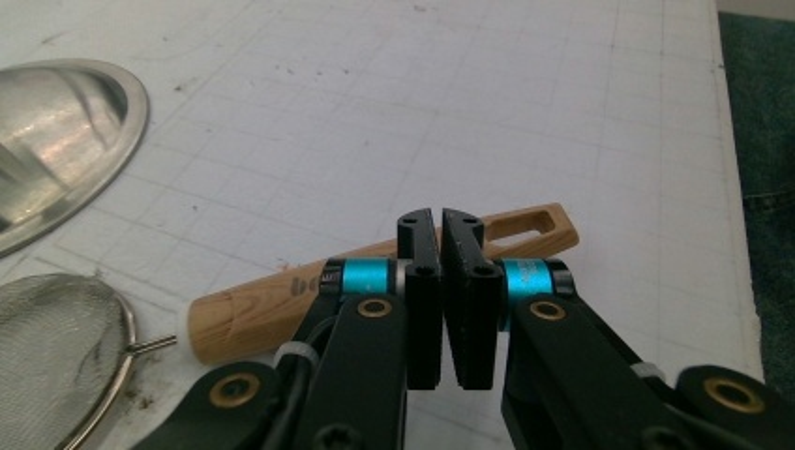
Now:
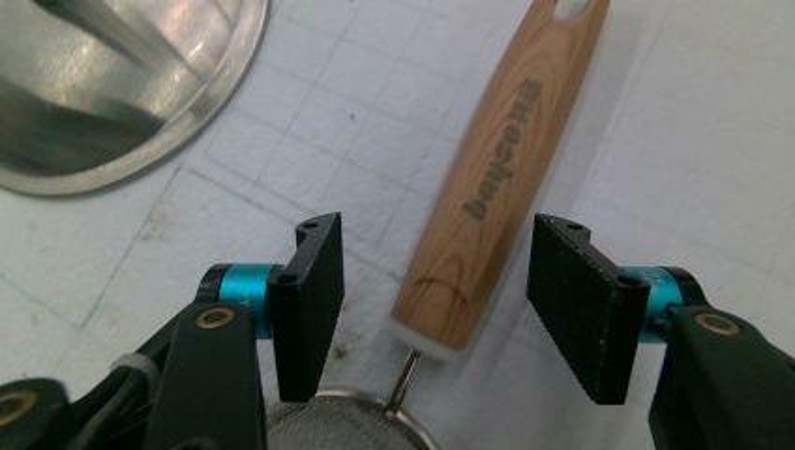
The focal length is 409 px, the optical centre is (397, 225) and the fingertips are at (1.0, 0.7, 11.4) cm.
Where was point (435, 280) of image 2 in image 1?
[230, 300]
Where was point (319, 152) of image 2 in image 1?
[162, 235]
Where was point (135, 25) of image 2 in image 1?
[17, 152]
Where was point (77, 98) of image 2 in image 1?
out of view
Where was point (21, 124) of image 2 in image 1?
out of view
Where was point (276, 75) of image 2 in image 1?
[137, 182]
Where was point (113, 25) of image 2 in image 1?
out of view
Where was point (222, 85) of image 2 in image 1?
[81, 192]
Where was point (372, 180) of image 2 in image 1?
[203, 253]
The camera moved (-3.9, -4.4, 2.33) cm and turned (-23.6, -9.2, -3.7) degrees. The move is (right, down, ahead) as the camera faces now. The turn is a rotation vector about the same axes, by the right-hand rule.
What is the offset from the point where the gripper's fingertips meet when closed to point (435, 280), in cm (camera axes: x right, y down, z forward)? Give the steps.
In image 1: (230, 300)
Lens distortion: small
Without the rotation = (230, 300) rotated by (23.6, 9.2, 3.7) degrees = (302, 121)
Shift in y = 121 - 280 = -159 px
Pixels from centre = 121 - 225 = -104 px
Depth = (focal length * move down - pixels from centre * move ahead) / shift = (409 * (-4.4) - (-104) * 2.33) / (-159) = (-1799.6 - (-242.32)) / (-159) = -1557.28 / (-159) = 9.8 cm
Right of the camera = (x - centre x) * depth / focal length = (435 - 397) * 9.8 / 409 = 0.9 cm
Down from the camera = (y - centre y) * depth / focal length = (280 - 225) * 9.8 / 409 = 1.3 cm
Offset = (right, down, depth) - fingertips = (0.9, 1.3, 9.8) - (1.0, 0.7, 11.4) = (-0.1, 0.6, -1.6) cm
Between the fingers? yes
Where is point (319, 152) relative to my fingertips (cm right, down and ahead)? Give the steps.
In image 1: (162, 235)
Lens distortion: small
Without the rotation = (162, 235) rotated by (23.6, 9.2, 3.7) degrees = (233, 50)
Shift in y = 50 - 152 = -102 px
Pixels from centre = 50 - 225 = -175 px
Depth = (focal length * move down - pixels from centre * move ahead) / shift = (409 * (-4.4) - (-175) * 2.33) / (-102) = (-1799.6 - (-407.75)) / (-102) = -1391.85 / (-102) = 13.6 cm
Right of the camera = (x - centre x) * depth / focal length = (319 - 397) * 13.6 / 409 = -2.6 cm
Down from the camera = (y - centre y) * depth / focal length = (152 - 225) * 13.6 / 409 = -2.4 cm
Offset = (right, down, depth) - fingertips = (-2.6, -2.4, 13.6) - (1.0, 0.7, 11.4) = (-3.6, -3.1, 2.2) cm
Between the fingers? no
